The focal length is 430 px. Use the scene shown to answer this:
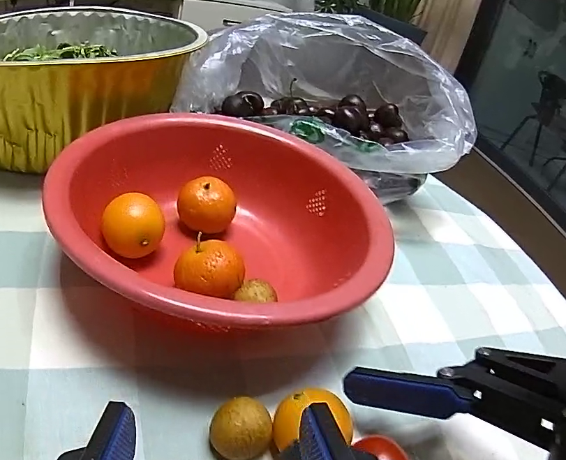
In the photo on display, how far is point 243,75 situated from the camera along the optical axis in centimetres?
41.5

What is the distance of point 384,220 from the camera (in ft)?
0.84

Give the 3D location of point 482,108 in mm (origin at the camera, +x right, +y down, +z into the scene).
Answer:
(1400, -884, 2705)

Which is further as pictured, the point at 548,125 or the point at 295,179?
the point at 548,125

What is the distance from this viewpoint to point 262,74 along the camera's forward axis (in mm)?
431

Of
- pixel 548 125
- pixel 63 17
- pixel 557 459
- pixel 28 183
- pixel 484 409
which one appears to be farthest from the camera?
pixel 548 125

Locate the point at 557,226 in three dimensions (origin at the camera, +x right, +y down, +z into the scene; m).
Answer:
(1.615, -0.095, 2.156)

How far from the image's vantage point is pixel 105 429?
0.304 feet

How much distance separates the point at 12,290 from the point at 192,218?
4.76 inches

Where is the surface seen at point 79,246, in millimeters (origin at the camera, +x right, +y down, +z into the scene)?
(-86, 5, 169)

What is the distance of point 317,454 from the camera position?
0.10 metres

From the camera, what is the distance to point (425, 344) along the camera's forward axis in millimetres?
268

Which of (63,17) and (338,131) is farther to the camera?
(63,17)

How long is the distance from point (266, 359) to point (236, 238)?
0.10m

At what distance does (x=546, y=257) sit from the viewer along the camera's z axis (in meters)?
1.75

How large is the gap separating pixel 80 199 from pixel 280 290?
13.2 cm

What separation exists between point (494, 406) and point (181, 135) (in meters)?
0.26

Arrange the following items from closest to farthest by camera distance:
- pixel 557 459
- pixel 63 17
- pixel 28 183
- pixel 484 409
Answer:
pixel 557 459, pixel 484 409, pixel 28 183, pixel 63 17

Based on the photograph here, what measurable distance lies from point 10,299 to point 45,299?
21 millimetres

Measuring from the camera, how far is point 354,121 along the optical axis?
0.41 meters

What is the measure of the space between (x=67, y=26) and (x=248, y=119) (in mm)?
254

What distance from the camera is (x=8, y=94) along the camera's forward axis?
243 millimetres
